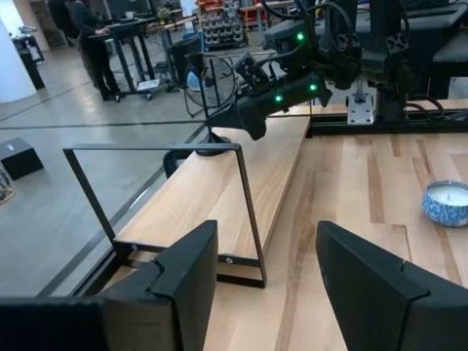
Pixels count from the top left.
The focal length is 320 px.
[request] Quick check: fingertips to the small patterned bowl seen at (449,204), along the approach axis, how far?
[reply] Along the gripper's pointing direction, the small patterned bowl seen at (449,204) lies ahead of the fingertips by 0.258 m.
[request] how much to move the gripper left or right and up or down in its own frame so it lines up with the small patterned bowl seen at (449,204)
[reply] In the gripper's frame, pointing the fingers straight at the small patterned bowl seen at (449,204) calls for a shift of 0.249 m to the right and 0.107 m down.
